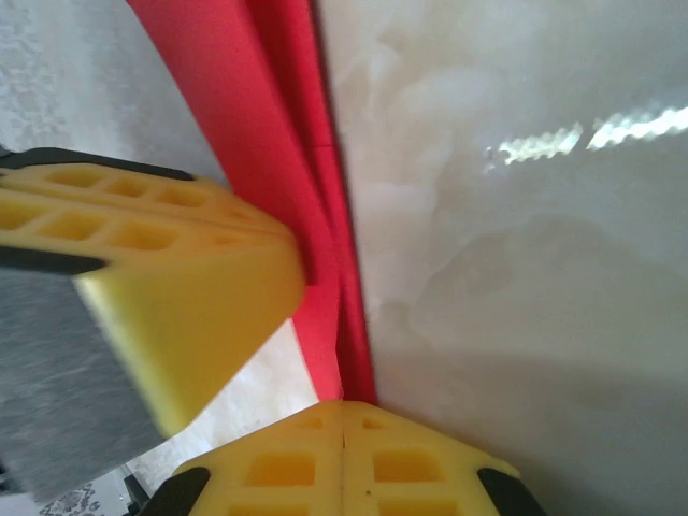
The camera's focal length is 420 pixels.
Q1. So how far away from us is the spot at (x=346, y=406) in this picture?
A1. Approx. 85 mm

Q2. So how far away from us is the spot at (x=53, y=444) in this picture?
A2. Approx. 64 mm

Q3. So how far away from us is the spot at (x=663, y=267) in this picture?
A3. Approx. 44 mm

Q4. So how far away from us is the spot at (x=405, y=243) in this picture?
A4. Approx. 70 mm

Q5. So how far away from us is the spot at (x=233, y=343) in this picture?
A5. Approx. 77 mm

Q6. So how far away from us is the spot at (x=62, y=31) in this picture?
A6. Approx. 175 mm

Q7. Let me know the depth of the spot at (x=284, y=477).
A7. Approx. 72 mm

